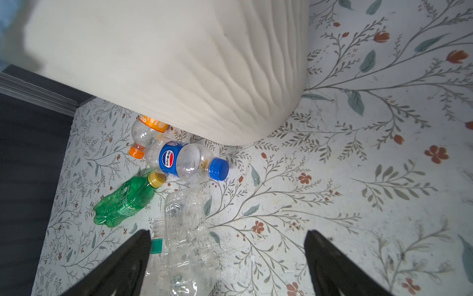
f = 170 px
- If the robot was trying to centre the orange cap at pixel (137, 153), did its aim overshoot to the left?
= no
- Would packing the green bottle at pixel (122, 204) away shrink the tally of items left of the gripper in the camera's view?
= yes
